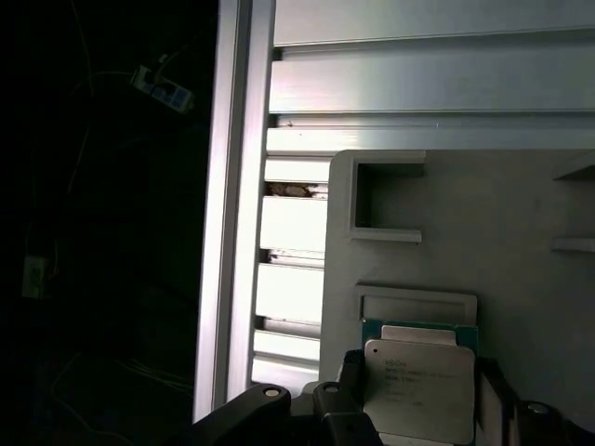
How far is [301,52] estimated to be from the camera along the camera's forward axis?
0.213 metres

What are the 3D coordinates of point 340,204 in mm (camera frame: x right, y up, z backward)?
(24, 14, -199)

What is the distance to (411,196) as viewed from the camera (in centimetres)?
19.0

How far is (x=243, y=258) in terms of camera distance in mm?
220

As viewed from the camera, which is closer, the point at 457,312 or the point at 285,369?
the point at 457,312

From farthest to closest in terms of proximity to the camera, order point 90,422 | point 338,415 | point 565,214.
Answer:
point 90,422
point 565,214
point 338,415

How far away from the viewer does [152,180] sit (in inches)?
46.12

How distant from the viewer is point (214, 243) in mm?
223

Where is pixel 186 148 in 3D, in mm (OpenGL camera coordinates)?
(-339, 254, -1141)

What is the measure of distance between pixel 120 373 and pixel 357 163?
1.317 meters

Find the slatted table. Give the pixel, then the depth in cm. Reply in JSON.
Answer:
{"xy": [288, 223], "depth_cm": 21.3}

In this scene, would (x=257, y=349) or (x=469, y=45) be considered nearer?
(x=469, y=45)

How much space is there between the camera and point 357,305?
186mm

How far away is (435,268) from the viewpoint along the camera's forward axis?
0.609ft

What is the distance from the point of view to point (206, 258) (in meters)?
0.224

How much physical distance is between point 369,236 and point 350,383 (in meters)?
0.059

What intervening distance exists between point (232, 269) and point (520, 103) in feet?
0.586

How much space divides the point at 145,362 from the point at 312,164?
1.192m

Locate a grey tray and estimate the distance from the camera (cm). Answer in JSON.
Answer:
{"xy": [521, 214], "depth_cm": 17.6}
